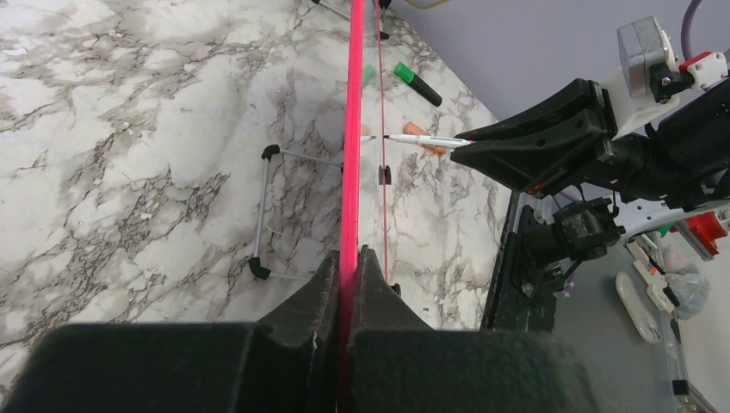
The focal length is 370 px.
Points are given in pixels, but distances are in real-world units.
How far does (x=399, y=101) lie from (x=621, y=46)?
0.376 m

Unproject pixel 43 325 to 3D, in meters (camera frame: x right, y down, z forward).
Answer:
(-0.229, 0.081, 0.259)

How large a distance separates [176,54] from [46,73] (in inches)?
4.79

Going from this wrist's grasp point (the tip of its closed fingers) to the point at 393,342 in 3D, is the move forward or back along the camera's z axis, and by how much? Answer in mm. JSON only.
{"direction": "back", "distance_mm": 116}

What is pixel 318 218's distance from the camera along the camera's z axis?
0.427 metres

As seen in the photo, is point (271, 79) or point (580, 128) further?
point (271, 79)

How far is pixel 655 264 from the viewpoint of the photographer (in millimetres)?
921

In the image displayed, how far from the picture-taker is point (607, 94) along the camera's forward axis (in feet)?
1.017

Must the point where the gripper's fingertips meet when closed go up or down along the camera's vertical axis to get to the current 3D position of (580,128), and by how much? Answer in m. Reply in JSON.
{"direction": "up", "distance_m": 0.084}

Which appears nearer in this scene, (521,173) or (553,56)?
(521,173)

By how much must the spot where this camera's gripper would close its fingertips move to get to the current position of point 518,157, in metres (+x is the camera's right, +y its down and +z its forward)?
(0.144, -0.067, 0.189)

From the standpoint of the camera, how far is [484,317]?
528mm

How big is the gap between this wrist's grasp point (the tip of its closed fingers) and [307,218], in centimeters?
27.6

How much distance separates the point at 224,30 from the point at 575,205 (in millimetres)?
556

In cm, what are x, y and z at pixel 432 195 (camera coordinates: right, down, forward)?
(9.8, -2.3, 57.0)

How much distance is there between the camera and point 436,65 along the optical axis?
746 mm

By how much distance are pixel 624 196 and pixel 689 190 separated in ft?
0.169

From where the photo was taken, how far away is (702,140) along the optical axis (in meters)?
0.289

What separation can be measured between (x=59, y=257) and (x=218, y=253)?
0.116m

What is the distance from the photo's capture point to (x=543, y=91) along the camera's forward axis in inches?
30.08

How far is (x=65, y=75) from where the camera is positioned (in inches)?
13.11

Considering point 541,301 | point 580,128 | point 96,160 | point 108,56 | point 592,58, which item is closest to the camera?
point 580,128

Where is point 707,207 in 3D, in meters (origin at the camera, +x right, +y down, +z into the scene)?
(0.340, -0.003, 0.370)

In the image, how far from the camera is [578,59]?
0.704 metres

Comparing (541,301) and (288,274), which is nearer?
(288,274)

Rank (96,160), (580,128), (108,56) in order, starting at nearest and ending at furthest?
1. (580,128)
2. (96,160)
3. (108,56)

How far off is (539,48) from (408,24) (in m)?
0.262
